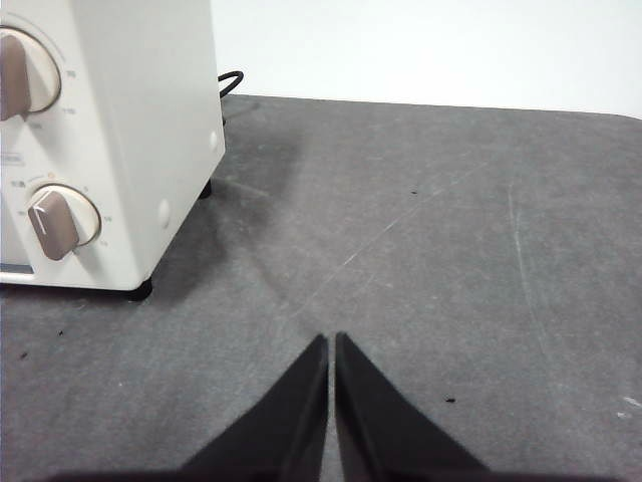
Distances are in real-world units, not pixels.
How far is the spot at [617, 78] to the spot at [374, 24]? 34.1 centimetres
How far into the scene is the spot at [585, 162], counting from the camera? 52.9 centimetres
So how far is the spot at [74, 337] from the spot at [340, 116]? 45.2 centimetres
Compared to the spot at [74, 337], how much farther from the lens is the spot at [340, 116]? 35.0 centimetres
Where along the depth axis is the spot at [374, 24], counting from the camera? 61.4 centimetres
